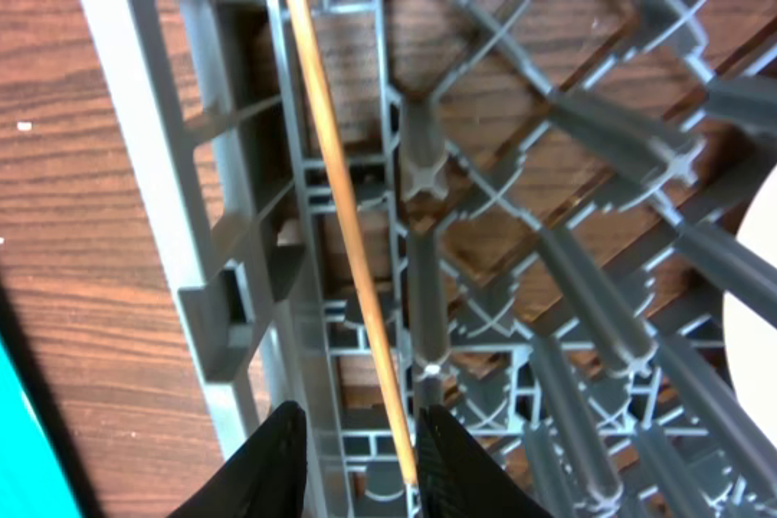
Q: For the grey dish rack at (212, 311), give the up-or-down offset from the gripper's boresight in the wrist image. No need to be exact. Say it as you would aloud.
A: Five millimetres up
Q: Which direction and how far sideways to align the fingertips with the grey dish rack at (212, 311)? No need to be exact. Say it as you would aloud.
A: Forty millimetres left
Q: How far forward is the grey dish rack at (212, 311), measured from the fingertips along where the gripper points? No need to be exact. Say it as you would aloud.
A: Thirty-eight millimetres
